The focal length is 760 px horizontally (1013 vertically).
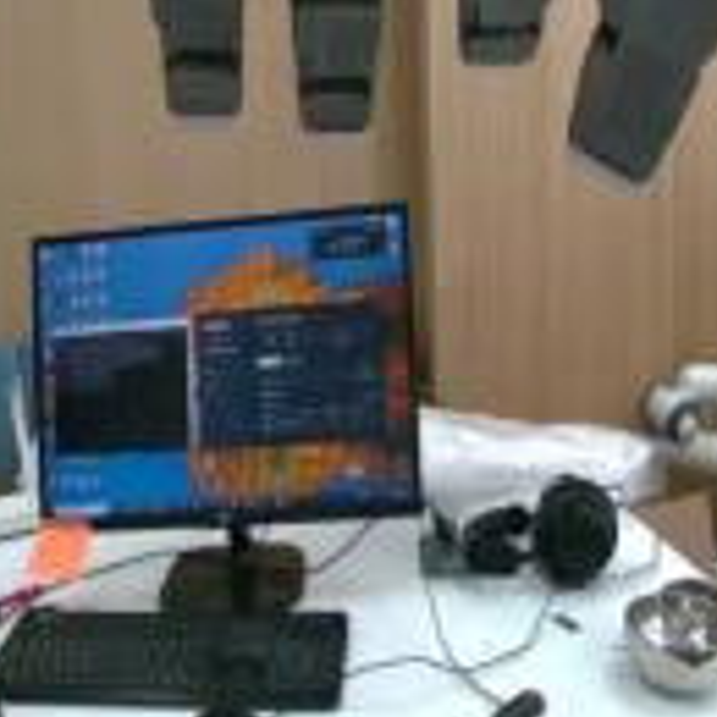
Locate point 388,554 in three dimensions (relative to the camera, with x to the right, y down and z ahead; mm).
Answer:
(43, 223, 1163)

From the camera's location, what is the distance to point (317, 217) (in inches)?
41.17

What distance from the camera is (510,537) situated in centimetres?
110.5

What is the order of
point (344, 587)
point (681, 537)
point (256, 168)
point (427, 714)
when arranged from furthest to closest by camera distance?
point (256, 168), point (681, 537), point (344, 587), point (427, 714)

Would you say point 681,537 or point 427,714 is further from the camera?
point 681,537

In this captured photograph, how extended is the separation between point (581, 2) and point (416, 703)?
2.165 meters

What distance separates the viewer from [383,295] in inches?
41.05

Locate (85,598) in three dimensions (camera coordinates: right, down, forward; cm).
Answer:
(-39.7, 26.3, 107.0)

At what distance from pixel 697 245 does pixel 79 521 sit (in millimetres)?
2378

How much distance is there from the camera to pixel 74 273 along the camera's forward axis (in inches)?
41.12

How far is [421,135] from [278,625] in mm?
1839

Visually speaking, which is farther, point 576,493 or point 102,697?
point 576,493

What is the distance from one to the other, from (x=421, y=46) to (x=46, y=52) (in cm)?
130.1

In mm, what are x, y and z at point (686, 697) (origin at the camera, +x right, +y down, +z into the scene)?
(341, 267, 832)

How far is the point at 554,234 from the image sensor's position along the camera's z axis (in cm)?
259.1

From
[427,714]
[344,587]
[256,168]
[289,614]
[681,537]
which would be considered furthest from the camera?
[256,168]

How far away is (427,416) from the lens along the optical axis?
1.145 meters

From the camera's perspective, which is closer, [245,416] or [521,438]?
[245,416]

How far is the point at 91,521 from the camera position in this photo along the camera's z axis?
1.047m

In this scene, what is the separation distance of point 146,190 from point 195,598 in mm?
1825

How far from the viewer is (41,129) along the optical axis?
2554 millimetres

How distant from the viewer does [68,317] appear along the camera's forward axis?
1.045m

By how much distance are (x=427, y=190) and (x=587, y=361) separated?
27.72 inches
